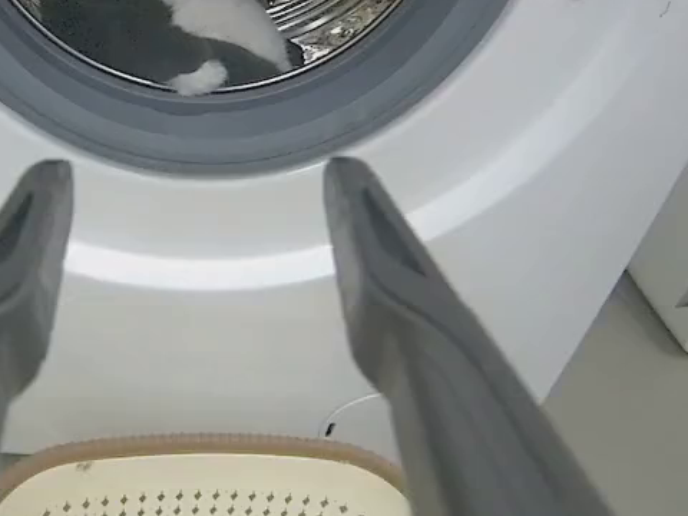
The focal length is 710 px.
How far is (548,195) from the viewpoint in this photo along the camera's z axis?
461 mm

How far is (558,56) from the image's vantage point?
41.9 cm

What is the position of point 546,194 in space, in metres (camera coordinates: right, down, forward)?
(0.122, -0.040, 0.461)

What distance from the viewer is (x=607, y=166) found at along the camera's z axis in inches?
17.91

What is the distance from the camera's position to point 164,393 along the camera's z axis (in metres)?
0.536

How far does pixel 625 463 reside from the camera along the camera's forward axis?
2.540 feet

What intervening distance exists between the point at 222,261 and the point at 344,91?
5.56 inches

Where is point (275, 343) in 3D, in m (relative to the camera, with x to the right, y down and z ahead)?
(-0.050, 0.060, 0.514)

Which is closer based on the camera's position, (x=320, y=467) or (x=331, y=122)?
(x=331, y=122)

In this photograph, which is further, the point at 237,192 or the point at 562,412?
the point at 562,412

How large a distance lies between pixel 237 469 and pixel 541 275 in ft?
0.793

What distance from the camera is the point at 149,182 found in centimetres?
43.3

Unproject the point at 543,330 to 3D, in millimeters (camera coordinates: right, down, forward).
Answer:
(138, 49, 549)

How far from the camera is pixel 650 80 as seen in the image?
41.7 cm

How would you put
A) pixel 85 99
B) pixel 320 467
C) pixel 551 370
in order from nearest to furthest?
pixel 85 99, pixel 320 467, pixel 551 370

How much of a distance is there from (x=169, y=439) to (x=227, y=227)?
0.472 ft

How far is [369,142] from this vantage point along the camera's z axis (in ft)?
1.443

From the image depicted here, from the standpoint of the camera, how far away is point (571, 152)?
442mm

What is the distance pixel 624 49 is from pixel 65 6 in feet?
1.232

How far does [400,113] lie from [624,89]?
0.123 m

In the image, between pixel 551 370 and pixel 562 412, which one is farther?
pixel 562 412

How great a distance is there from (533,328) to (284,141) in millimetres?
236

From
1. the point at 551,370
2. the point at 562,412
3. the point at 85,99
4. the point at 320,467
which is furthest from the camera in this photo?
the point at 562,412
